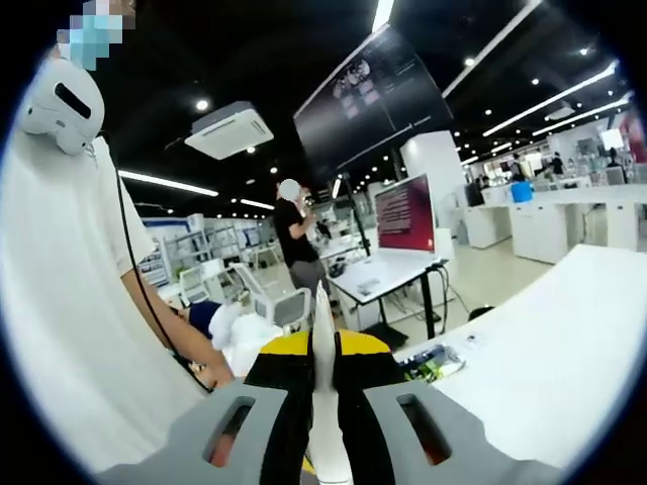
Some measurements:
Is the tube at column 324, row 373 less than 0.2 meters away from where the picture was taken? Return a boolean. true
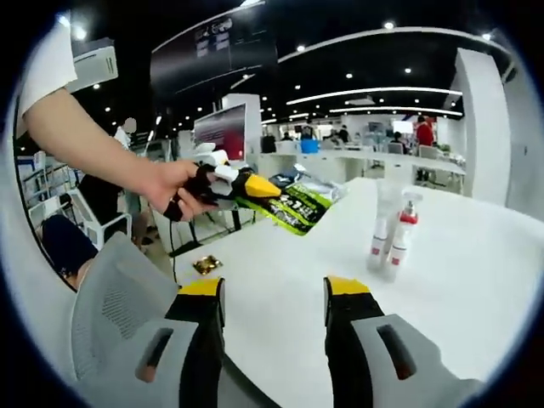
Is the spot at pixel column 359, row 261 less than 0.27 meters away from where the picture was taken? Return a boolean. false
